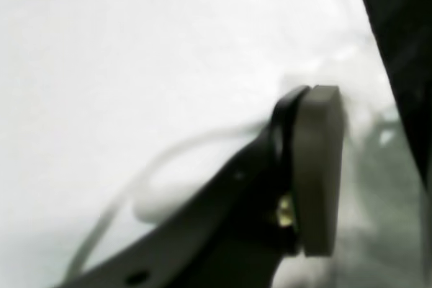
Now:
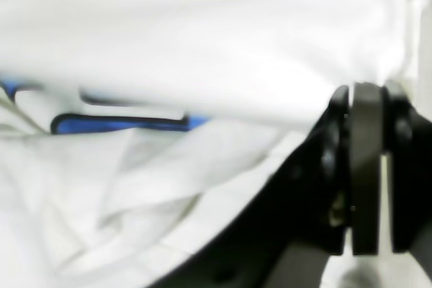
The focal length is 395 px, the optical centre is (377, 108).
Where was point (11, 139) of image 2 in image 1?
out of view
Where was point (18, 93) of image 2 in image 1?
out of view
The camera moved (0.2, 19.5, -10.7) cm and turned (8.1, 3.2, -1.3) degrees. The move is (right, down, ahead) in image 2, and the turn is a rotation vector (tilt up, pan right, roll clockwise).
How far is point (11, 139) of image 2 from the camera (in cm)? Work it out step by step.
In image 1: out of view, so can't triangulate
Estimated depth ≈ 16.7 cm
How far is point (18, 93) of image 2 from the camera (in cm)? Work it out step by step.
In image 1: out of view, so can't triangulate
Estimated depth ≈ 16.9 cm
